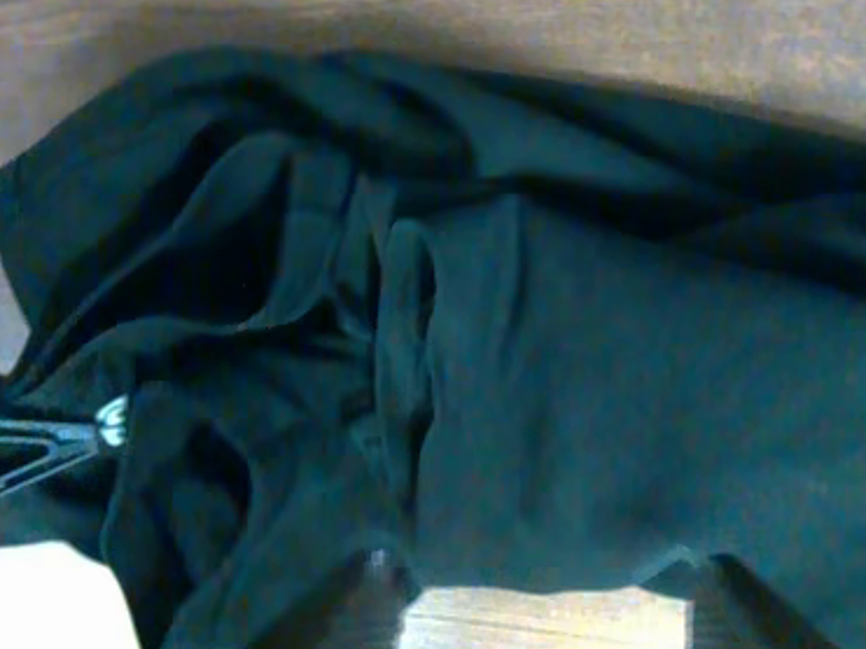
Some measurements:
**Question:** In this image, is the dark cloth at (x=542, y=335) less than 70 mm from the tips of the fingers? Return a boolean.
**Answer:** False

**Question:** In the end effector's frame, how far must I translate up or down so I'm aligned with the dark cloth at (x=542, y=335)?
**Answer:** 33 mm down

